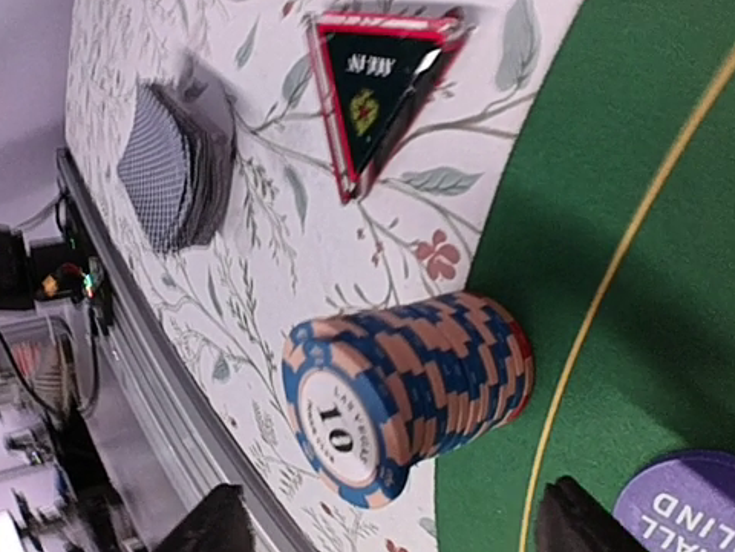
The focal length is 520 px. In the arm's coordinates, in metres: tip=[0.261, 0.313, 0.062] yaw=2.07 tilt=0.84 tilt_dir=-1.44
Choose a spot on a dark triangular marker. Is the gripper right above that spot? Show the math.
Dark triangular marker: at (378, 66)
Going straight down, the gripper lands at: (512, 429)
Gap right in the picture ≈ -0.054 m
Gap up in the picture ≈ 0.093 m
Picture right, in the arm's axes = (cos(yaw), sin(yaw)) = (cos(2.07), sin(2.07)) = (-0.479, 0.878)
Picture up, in the arm's axes = (-sin(yaw), cos(yaw)) = (-0.878, -0.479)
Move = gap right * picture right + gap up * picture up = -0.054 * (-0.479, 0.878) + 0.093 * (-0.878, -0.479) = (-0.056, -0.092) m
Target = tip + move = (0.261, 0.313) + (-0.056, -0.092) = (0.205, 0.221) m
Length of the move = sqrt((-0.056)^2 + (-0.092)^2) = 0.108 m
Lined up (within 0.02 m)? 0.108 >= 0.02, so no
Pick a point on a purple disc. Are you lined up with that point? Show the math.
Purple disc: at (706, 511)
Going straight down, the gripper lands at: (512, 429)
Gap right in the picture ≈ 0.051 m
Gap up in the picture ≈ -0.009 m
Picture right, in the arm's axes = (cos(yaw), sin(yaw)) = (cos(2.07), sin(2.07)) = (-0.479, 0.878)
Picture up, in the arm's axes = (-sin(yaw), cos(yaw)) = (-0.878, -0.479)
Move = gap right * picture right + gap up * picture up = 0.051 * (-0.479, 0.878) + (-0.009) * (-0.878, -0.479) = (-0.017, 0.049) m
Target = tip + move = (0.261, 0.313) + (-0.017, 0.049) = (0.244, 0.362) m
Length of the move = sqrt((-0.017)^2 + 0.049^2) = 0.052 m
Lined up (within 0.02 m)? 0.052 >= 0.02, so no
